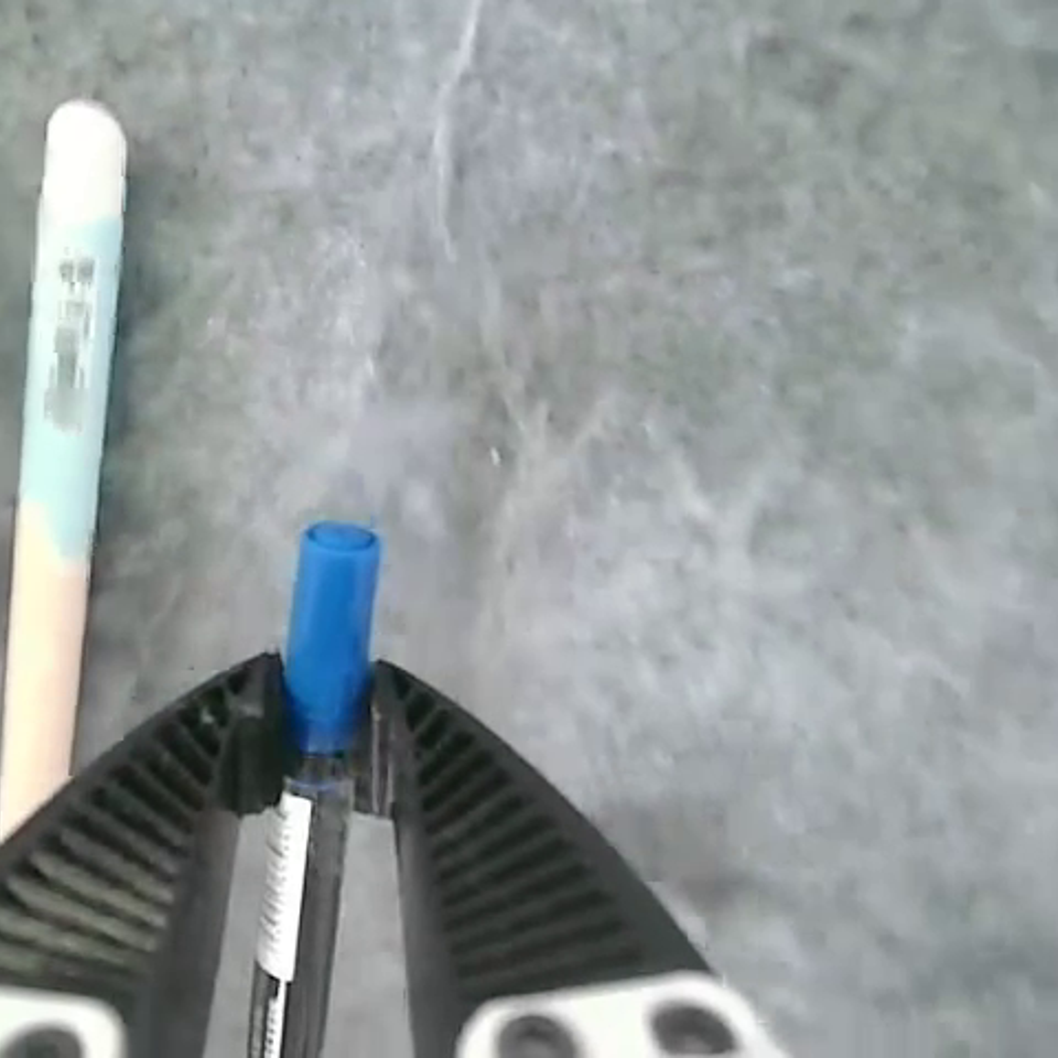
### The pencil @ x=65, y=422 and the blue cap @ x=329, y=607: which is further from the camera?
The pencil.

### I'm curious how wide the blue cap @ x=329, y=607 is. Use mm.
10 millimeters.

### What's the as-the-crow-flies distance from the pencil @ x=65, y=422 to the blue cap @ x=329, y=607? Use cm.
6 centimeters.

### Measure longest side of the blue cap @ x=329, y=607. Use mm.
29 millimeters.

